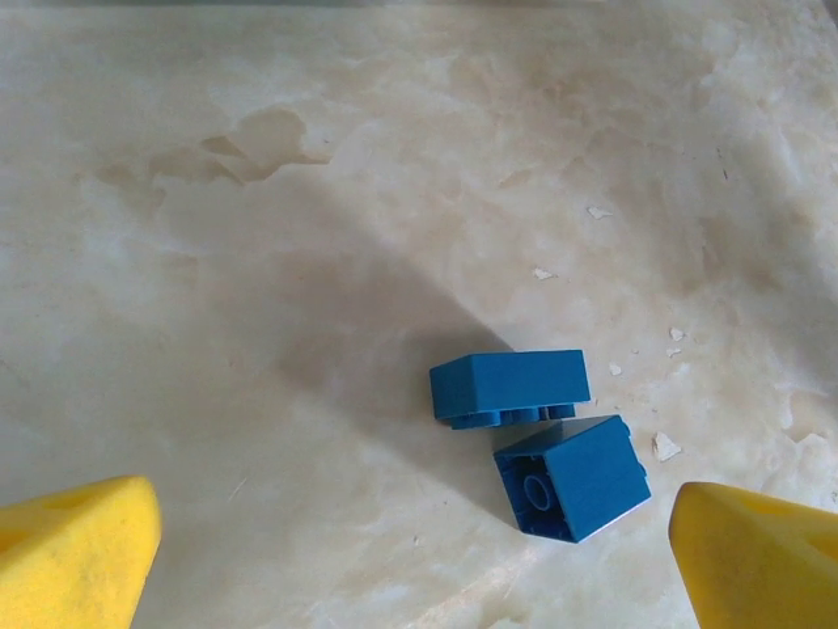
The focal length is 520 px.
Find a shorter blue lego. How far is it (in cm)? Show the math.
Pixel: (571, 477)
Edge pixels: (512, 504), (635, 456)
Span in pixels = √((635 - 512)² + (504 - 456)²) = 132 px
Actual span ≈ 4.8 cm
Depth = focal length × actual span / span in pixels = 520 × 4.8 / 132 = 18.9 cm
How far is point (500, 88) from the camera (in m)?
0.251
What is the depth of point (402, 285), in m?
0.202
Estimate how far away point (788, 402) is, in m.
0.276
